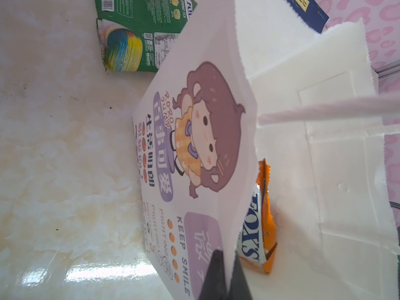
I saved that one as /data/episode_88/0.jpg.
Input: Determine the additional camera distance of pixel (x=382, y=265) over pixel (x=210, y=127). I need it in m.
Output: 0.051
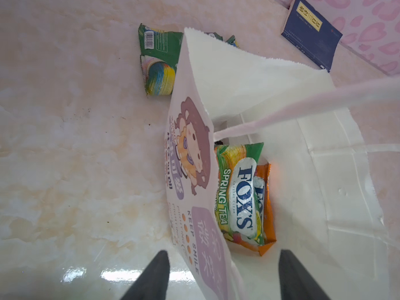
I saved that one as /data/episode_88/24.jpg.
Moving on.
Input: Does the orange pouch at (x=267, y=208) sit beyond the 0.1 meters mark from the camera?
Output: yes
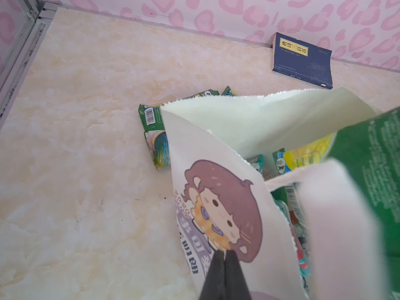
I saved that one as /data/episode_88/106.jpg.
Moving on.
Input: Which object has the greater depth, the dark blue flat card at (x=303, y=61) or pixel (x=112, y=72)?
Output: dark blue flat card at (x=303, y=61)
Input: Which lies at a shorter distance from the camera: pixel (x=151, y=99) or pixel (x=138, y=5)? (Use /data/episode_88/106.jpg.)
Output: pixel (x=151, y=99)
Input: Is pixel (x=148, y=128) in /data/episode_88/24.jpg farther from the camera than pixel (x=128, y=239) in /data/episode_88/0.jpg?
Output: yes
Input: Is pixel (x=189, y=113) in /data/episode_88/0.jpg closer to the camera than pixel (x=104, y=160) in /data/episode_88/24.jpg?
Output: yes
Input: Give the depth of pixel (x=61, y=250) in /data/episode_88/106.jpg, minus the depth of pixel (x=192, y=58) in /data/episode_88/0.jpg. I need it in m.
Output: 0.190
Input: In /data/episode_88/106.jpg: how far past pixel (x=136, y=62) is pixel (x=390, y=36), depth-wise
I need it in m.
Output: 0.085
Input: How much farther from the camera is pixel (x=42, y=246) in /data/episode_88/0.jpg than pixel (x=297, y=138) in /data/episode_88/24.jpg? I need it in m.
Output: 0.056
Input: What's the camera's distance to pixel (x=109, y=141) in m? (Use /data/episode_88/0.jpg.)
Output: 0.308
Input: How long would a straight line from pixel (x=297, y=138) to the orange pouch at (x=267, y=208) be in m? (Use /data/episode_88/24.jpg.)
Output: 0.104
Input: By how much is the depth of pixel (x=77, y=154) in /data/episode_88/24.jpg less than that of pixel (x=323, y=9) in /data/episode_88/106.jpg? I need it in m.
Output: 0.157
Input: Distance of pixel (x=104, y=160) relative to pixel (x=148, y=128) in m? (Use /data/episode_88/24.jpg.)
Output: 0.088
